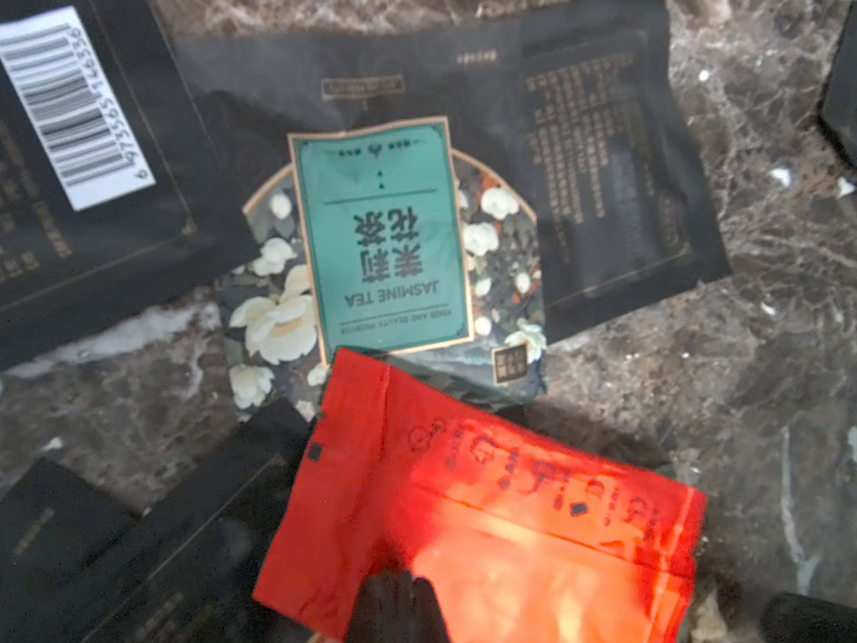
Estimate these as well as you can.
From the camera's view, if the gripper moved a little rightward, would the space between it and the black barcode sachet at 44,46 get smaller or larger?
(1) smaller (2) larger
-> (2) larger
Between the red sachet at 547,538 and the black barcode sachet at 44,46, which has the larger pixel column number, counting from the image's left edge: the black barcode sachet at 44,46 or the red sachet at 547,538?
(1) the black barcode sachet (2) the red sachet
-> (2) the red sachet
A graduated filter darkens the photo progressively toward its bottom edge. Which of the black barcode sachet at 44,46 or the red sachet at 547,538 gets darkened more?
(1) the red sachet (2) the black barcode sachet
-> (1) the red sachet
Which of the black barcode sachet at 44,46 or the red sachet at 547,538 leaves more empty space between itself and the top of the image?
(1) the black barcode sachet (2) the red sachet
-> (2) the red sachet
